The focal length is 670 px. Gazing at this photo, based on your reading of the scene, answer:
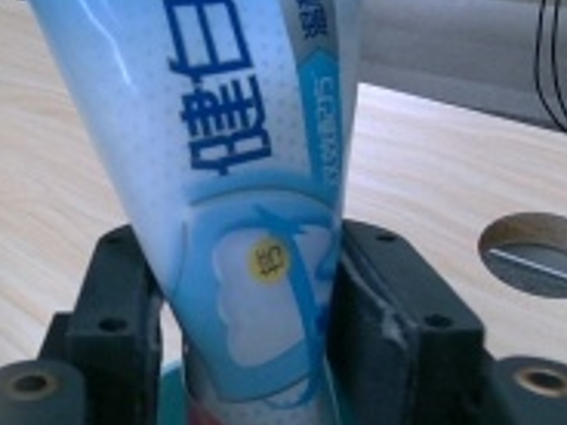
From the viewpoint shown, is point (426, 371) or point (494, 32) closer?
point (426, 371)

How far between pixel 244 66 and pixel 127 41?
0.044 feet

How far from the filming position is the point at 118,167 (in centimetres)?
7.9

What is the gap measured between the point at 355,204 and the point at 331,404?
0.225 metres

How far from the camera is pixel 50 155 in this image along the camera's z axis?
36.5 cm

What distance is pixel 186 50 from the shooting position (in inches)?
2.94

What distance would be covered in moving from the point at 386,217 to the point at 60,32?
24.2cm

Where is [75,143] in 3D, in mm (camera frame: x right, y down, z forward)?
(-119, -40, 373)

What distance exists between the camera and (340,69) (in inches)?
3.22

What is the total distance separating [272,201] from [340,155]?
11mm

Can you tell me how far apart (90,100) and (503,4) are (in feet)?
4.610

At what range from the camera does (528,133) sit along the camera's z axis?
0.344 meters

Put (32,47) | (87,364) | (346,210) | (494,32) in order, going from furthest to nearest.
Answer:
1. (494,32)
2. (32,47)
3. (346,210)
4. (87,364)

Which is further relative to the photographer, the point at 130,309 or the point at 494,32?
the point at 494,32

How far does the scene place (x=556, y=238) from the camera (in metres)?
0.303

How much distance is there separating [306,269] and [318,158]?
14 millimetres

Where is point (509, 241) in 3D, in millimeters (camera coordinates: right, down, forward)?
(96, 13, 305)

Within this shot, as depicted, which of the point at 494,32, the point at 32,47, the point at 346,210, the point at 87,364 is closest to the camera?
the point at 87,364

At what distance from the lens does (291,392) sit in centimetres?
8.6

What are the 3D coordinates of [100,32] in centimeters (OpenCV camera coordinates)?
(-2.0, -2.0, 7.3)

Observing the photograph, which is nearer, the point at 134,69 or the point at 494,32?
the point at 134,69

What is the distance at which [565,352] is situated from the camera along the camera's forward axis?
0.246 meters

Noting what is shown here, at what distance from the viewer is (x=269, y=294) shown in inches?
3.27
